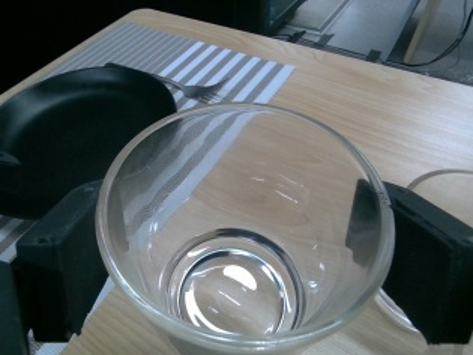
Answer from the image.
Input: Is pixel <206, 263> farther from the camera than pixel <451, 137>, or is it the other way around? Tell me briefly.
Output: Pixel <451, 137>, I'd say.
Input: So how far is pixel <165, 68> from pixel <431, 294>? Give it in m. Tell me briefly.
Output: Just about 0.410 metres.
Input: At what distance from the camera does pixel <388, 168> appear? Give it in m. Tell me briefly.
Output: 0.307 metres from the camera.
